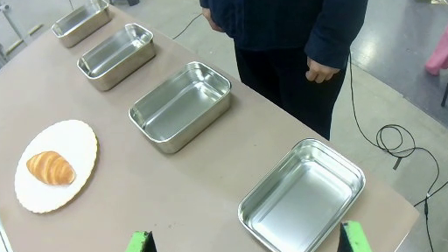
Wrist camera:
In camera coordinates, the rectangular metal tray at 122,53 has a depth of 0.746 m.
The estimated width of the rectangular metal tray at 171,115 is 0.189 m.
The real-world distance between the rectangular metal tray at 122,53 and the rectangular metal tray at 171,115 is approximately 0.276 m.
